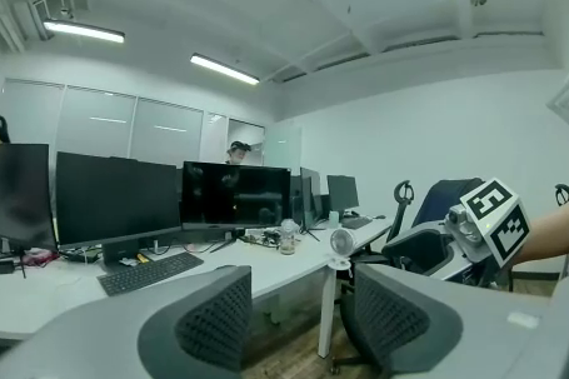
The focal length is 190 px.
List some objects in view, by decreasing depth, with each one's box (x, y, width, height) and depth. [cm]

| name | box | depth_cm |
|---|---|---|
| black computer monitor | [328, 175, 31, 38] | 176.6 |
| black keyboard | [341, 218, 30, 12] | 167.0 |
| black computer monitor | [289, 175, 16, 50] | 133.6 |
| black computer monitor | [300, 168, 21, 61] | 133.5 |
| black computer monitor | [181, 161, 109, 67] | 96.3 |
| clear plastic bottle | [279, 219, 20, 36] | 94.2 |
| white round object | [330, 229, 25, 30] | 93.1 |
| white round object | [328, 256, 23, 15] | 87.0 |

